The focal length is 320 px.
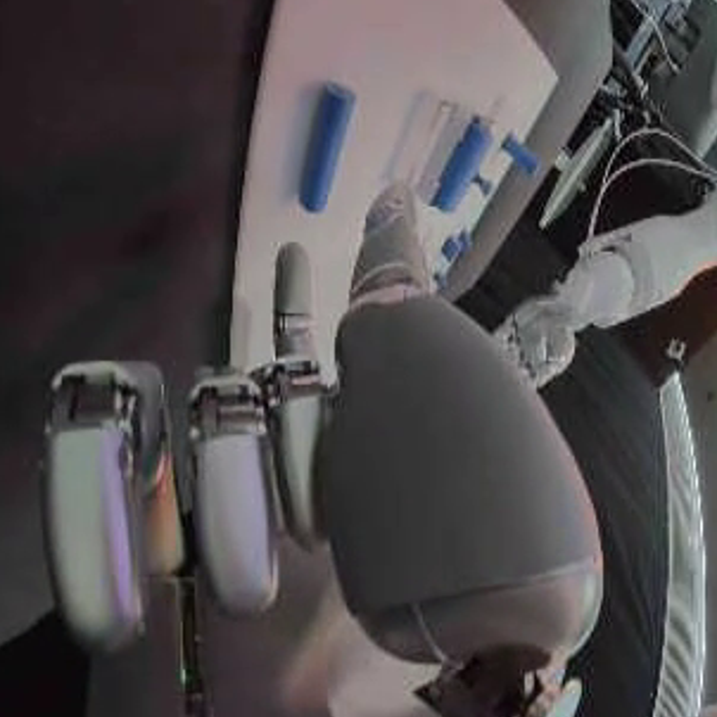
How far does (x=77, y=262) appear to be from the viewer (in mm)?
89

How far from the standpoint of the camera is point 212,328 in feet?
0.580

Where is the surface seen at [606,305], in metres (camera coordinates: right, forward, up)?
(0.362, 0.380, 0.057)

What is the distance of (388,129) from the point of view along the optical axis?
16.7 centimetres

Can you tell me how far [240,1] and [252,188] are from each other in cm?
6.6

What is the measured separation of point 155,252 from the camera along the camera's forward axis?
0.116 metres

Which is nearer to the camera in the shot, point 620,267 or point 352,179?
point 352,179

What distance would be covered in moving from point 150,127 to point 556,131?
0.617 meters

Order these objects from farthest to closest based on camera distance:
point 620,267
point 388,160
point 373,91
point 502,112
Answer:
point 620,267 → point 502,112 → point 388,160 → point 373,91

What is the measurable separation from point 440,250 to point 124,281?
1.100 feet

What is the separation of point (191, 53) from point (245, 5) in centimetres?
2.3

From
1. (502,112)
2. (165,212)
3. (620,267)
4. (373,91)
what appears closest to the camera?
(165,212)

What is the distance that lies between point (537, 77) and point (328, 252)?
0.273m

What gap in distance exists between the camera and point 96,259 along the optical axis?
0.313 ft

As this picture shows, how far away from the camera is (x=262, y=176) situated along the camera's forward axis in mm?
130

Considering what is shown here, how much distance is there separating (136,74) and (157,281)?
7.5 cm

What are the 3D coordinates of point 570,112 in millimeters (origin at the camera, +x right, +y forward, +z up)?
(390, 436, 353)

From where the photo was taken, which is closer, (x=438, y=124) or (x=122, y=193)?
(x=122, y=193)

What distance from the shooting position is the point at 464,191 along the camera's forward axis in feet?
0.738

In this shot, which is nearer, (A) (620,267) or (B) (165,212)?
(B) (165,212)

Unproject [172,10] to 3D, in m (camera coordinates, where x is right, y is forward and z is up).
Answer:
(-0.056, 0.062, 0.082)

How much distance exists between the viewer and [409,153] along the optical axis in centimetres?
19.7

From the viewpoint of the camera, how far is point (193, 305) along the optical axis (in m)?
0.152
